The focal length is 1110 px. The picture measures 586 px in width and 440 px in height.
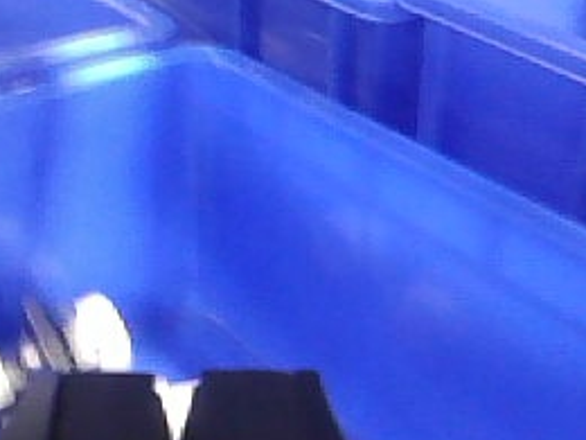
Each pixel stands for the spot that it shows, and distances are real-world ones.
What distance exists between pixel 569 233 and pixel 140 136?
24.5cm

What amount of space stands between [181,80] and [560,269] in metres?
0.241

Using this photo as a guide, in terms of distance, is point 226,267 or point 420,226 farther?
point 226,267

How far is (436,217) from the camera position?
474 millimetres

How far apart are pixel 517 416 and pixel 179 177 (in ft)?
0.746

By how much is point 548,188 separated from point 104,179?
22.8 centimetres

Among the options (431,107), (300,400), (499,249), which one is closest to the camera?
(300,400)

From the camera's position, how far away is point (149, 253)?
0.605 m

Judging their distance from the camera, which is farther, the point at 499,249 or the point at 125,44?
the point at 125,44

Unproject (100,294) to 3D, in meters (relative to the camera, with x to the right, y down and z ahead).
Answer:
(-0.101, 0.040, 0.584)

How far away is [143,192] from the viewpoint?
595 millimetres

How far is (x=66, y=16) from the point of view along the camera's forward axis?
2.216ft

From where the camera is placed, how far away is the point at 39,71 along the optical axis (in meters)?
0.543

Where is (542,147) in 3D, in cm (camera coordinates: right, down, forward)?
(12.5, -3.8, 58.7)

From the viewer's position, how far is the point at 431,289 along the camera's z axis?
1.589 feet

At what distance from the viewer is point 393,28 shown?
2.107ft

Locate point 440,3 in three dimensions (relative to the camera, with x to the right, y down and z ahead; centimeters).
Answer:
(7.9, -11.6, 60.5)

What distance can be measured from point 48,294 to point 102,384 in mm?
467

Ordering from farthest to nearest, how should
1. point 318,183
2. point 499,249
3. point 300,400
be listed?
1. point 318,183
2. point 499,249
3. point 300,400

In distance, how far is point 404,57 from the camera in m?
0.654

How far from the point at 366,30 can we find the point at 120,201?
0.590 feet

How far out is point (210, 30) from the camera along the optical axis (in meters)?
0.806

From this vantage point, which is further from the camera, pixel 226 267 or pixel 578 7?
pixel 578 7
